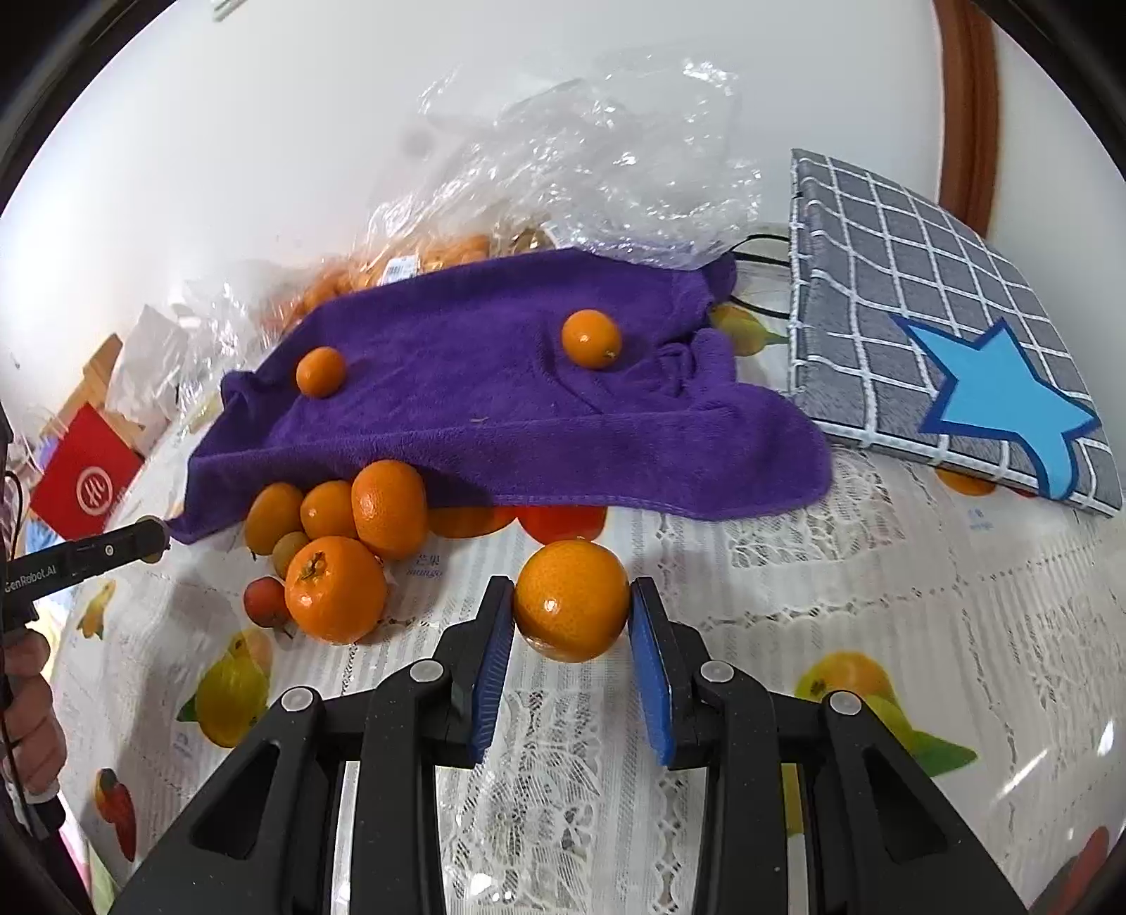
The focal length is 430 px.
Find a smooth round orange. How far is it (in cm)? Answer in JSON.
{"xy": [572, 589], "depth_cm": 10.3}
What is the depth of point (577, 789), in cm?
10.7
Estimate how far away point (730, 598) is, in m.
0.141
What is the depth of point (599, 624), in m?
0.101
